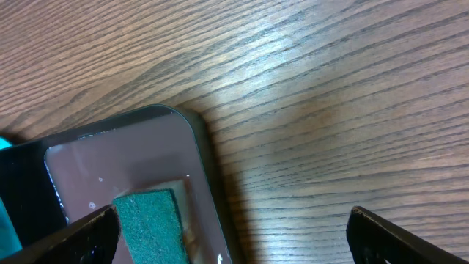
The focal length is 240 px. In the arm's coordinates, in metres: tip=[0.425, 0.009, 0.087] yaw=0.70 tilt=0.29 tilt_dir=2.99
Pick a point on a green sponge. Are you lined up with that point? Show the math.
Green sponge: pixel (147, 209)
Spot straight below the gripper: (256, 151)
Offset right in the picture ≈ -0.078 m
Offset up in the picture ≈ -0.041 m
Picture right, in the arm's axes = (cos(yaw), sin(yaw)) = (cos(0.70), sin(0.70)) = (0.765, 0.644)
Picture up, in the arm's axes = (-sin(yaw), cos(yaw)) = (-0.644, 0.765)
Move = offset right × picture right + offset up × picture up = -0.078 × (0.765, 0.644) + (-0.041) × (-0.644, 0.765) = (-0.033, -0.082) m
Goal = tip + move = (0.425, 0.009) + (-0.033, -0.082) = (0.392, -0.073) m
Distance to move = √((-0.033)² + (-0.082)²) = 0.088 m
Lined up (within 0.02 m)? 0.088 ≥ 0.02, so no
